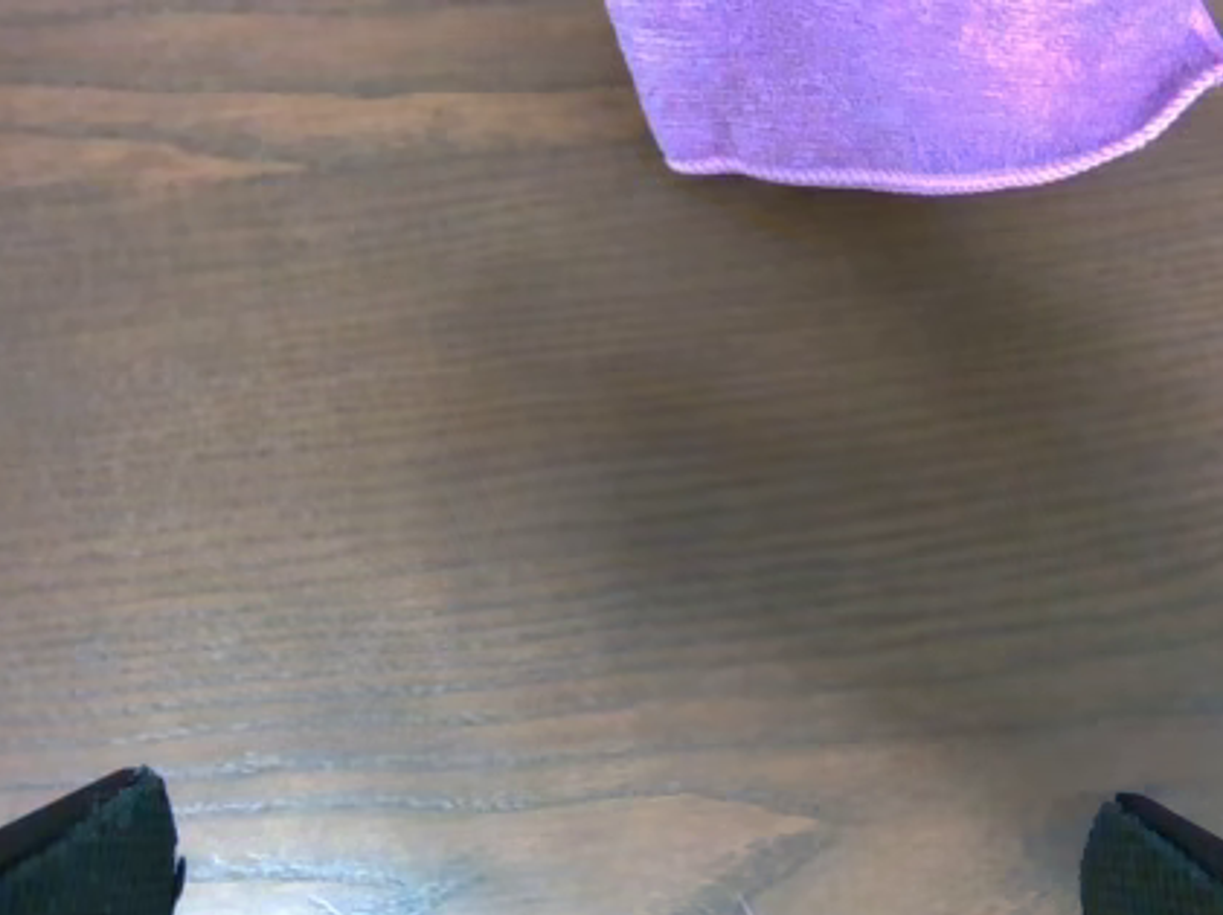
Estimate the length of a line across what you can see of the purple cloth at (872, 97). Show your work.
Actual span ≈ 14.1 cm
Endpoints: (643, 97), (1195, 97)
Apparent span = 1195 - 643 = 552 px
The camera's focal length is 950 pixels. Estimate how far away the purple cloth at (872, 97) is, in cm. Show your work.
Distance from the camera = focal length * actual span / apparent span = 950 * 14.1 / 552 = 24.3 cm
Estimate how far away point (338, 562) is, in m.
0.223
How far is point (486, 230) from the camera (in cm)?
24.3
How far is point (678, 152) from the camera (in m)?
0.240
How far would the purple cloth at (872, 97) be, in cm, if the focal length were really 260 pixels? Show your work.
Distance from the camera = focal length * actual span / apparent span = 260 * 14.1 / 552 = 6.6 cm
